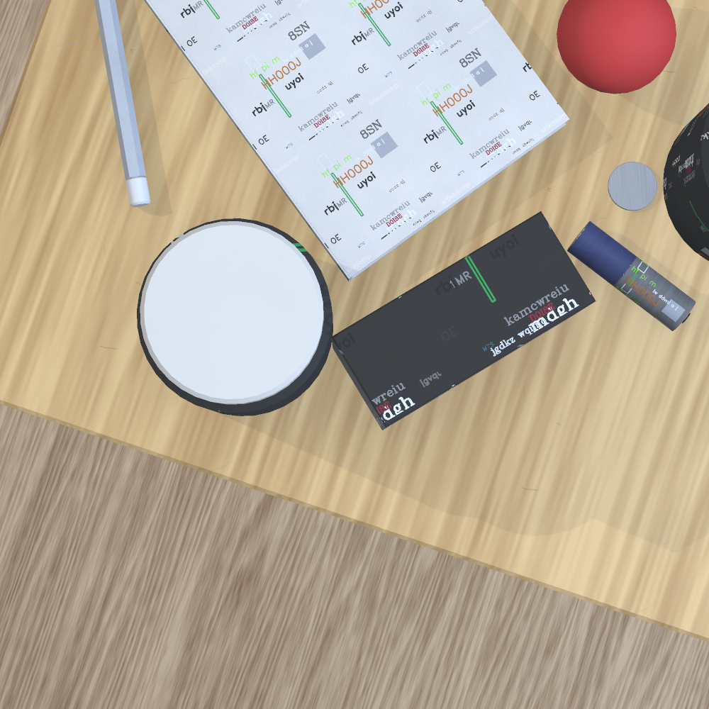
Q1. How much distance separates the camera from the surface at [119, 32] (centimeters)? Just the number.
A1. 92

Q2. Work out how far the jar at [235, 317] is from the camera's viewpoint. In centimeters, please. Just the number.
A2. 82

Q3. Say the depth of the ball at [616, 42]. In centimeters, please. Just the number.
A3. 87

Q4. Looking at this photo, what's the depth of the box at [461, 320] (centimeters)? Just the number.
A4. 83

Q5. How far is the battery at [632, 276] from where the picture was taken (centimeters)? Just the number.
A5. 90

